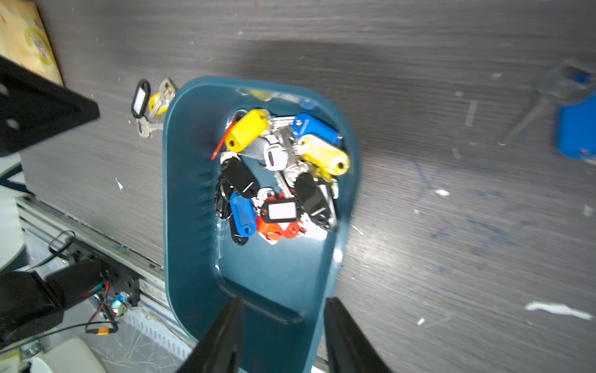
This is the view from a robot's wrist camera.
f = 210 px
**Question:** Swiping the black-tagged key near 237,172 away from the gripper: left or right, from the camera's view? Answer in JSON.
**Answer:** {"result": "left"}

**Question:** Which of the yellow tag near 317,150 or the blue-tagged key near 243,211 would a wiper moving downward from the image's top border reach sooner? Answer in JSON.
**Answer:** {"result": "the yellow tag"}

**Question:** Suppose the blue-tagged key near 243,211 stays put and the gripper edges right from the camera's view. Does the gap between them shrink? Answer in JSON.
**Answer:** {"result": "no"}

